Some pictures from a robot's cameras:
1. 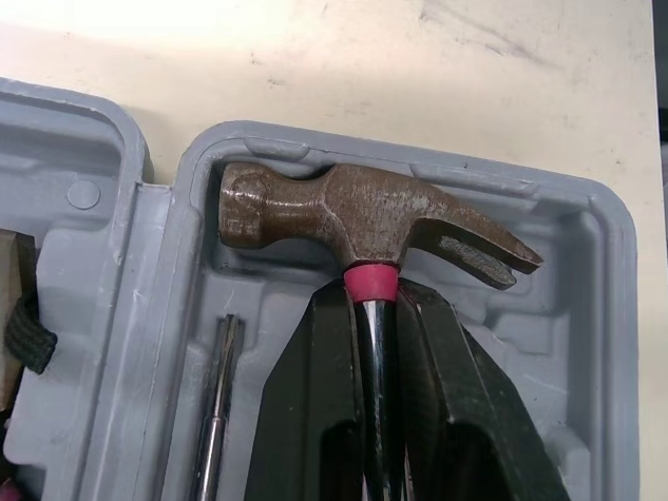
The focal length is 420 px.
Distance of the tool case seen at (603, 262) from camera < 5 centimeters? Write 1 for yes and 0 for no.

0

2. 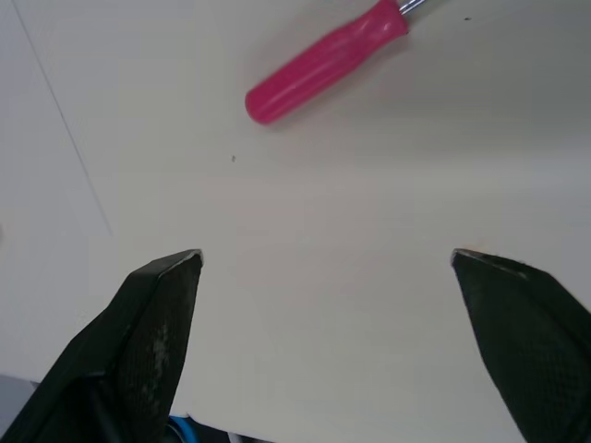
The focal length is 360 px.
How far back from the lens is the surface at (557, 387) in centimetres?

6.3 centimeters.

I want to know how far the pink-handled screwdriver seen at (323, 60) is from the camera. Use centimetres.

17.1 centimeters.

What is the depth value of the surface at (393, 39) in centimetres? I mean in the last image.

16.3 centimeters.

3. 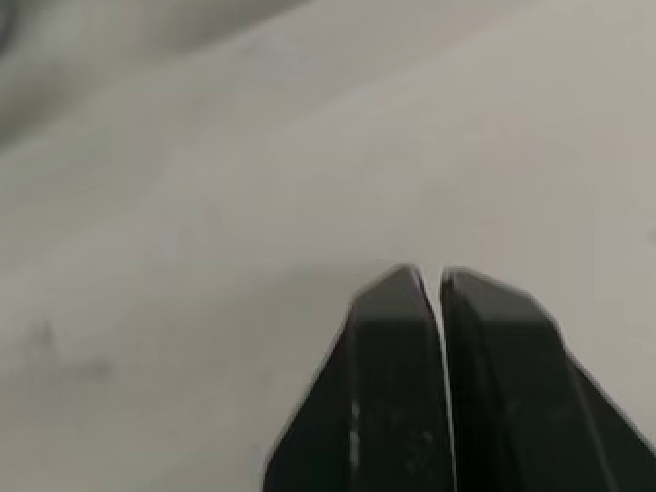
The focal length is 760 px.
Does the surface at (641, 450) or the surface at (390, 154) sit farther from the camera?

The surface at (390, 154).

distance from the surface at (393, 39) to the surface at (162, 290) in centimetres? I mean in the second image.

15.0 centimeters.

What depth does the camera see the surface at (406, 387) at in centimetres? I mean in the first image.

7.5 centimeters.

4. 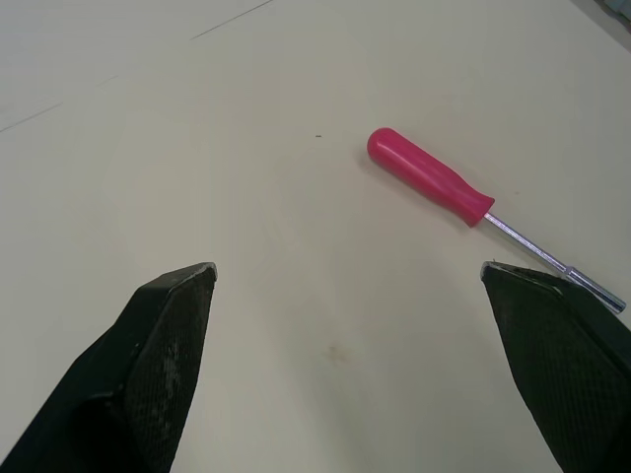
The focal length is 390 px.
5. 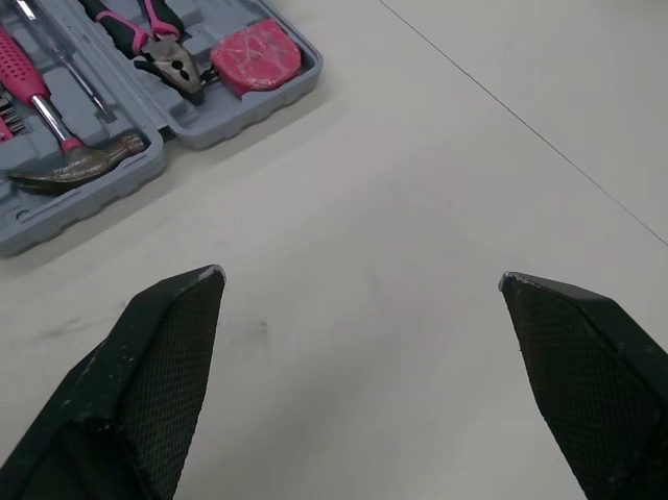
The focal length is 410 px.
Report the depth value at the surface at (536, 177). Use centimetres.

29.9 centimeters.

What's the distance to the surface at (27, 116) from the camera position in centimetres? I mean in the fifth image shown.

26.1 centimeters.

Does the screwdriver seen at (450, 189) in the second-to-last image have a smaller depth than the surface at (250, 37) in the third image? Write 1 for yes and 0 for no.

0

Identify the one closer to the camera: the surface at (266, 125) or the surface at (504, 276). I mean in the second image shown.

The surface at (504, 276).

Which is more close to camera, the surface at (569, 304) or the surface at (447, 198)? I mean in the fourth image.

The surface at (569, 304).

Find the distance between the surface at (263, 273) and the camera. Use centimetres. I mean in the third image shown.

12.2 centimeters.

